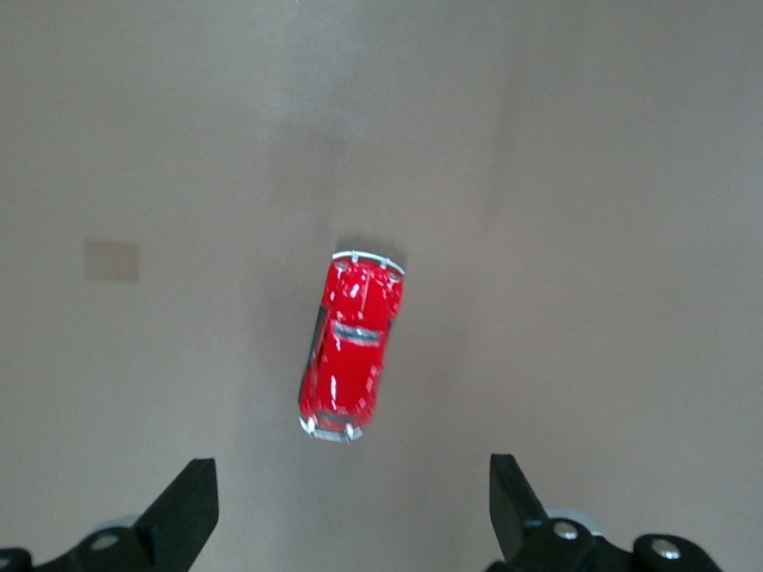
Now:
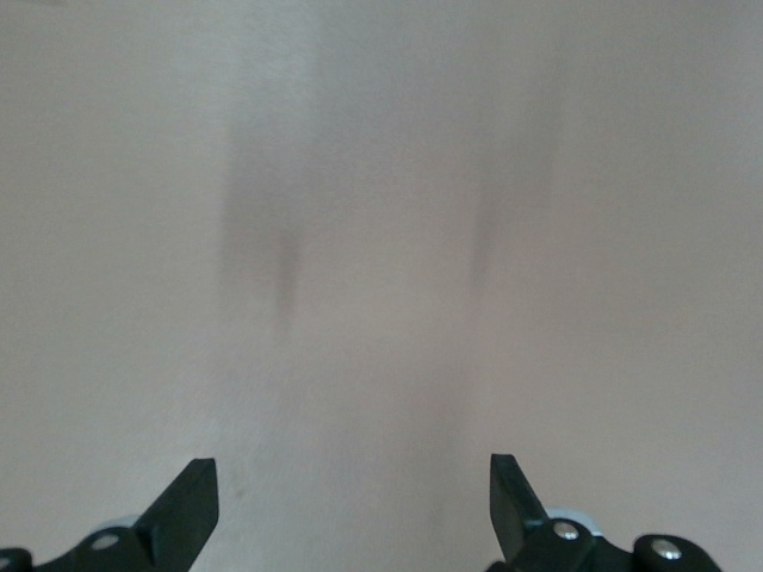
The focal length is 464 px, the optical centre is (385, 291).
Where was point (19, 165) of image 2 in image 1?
[101, 392]
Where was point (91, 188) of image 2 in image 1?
[150, 406]
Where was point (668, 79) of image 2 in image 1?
[599, 313]
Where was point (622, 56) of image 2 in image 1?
[562, 298]
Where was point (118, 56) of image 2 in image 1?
[171, 316]
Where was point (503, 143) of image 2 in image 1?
[461, 366]
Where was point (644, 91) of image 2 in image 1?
[578, 323]
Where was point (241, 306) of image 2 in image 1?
[257, 483]
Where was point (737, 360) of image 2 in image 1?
[643, 515]
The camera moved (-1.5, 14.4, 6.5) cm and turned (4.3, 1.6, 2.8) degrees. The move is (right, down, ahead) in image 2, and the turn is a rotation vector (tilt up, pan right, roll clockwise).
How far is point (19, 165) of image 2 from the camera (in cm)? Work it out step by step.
In image 1: (101, 392)
Lens distortion: small
With the camera's turn undone = (101, 392) rotated by (-4.3, -1.6, -2.8) degrees = (83, 446)
Parallax in y = 446 - 165 = 281 px
Pixels from centre = 446 - 291 = 155 px
Depth = (focal length · move down - pixels from centre · move ahead) / parallax = (464 · 14.4 - 155 · 6.5) / 281 = (6681.6 - 1007.5) / 281 = 5674.1 / 281 = 20.2 cm
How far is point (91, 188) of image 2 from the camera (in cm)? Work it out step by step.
In image 1: (150, 406)
Lens distortion: small
With the camera's turn undone = (150, 406) rotated by (-4.3, -1.6, -2.8) degrees = (135, 458)
Parallax in y = 458 - 188 = 270 px
Pixels from centre = 458 - 291 = 167 px
Depth = (focal length · move down - pixels from centre · move ahead) / parallax = (464 · 14.4 - 167 · 6.5) / 270 = (6681.6 - 1085.5) / 270 = 5596.1 / 270 = 20.7 cm
